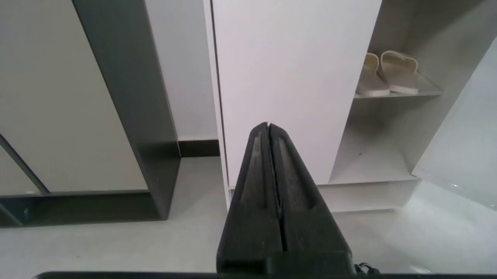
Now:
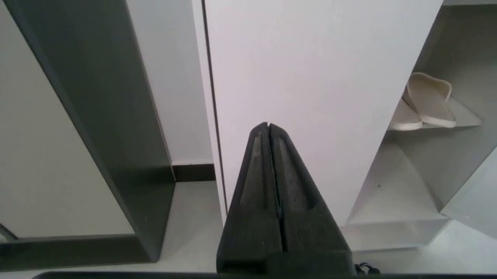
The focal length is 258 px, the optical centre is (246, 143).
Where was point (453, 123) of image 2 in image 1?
[416, 91]
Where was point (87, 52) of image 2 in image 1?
[115, 28]
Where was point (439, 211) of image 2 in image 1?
[410, 173]
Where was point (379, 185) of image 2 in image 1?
[360, 153]
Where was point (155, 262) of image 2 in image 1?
[165, 220]
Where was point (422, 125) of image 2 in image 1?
[390, 93]
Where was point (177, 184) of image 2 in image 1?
[182, 159]
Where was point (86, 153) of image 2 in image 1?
[113, 110]
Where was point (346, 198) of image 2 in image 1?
[327, 155]
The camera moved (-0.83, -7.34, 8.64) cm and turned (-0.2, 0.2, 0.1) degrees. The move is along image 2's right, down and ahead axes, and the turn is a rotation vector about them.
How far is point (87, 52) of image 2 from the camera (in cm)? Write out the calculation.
Same point in image 1: (115, 28)
Lens distortion: small
With the camera's turn undone = (115, 28) rotated by (0.2, -0.2, -0.1) degrees = (113, 27)
Parallax in x = 113 - 87 = 26 px
Pixels from centre = 113 - 246 = -133 px
Depth = (focal length * move right - pixels from centre * move ahead) / parallax = (258 * (-0.83) - (-133) * 8.64) / 26 = (-214.14 - (-1149.12)) / 26 = 934.98 / 26 = 36.0 cm
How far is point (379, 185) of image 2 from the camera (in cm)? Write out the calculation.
Same point in image 1: (360, 153)
Lens distortion: small
With the camera's turn undone = (360, 153) rotated by (0.2, -0.2, -0.1) degrees = (359, 152)
Parallax in y = 152 - 185 = -33 px
Pixels from centre = 152 - 143 = 9 px
Depth = (focal length * move down - pixels from centre * move ahead) / parallax = (258 * (-7.34) - 9 * 8.64) / (-33) = (-1893.72 - 77.76) / (-33) = -1971.48 / (-33) = 59.7 cm
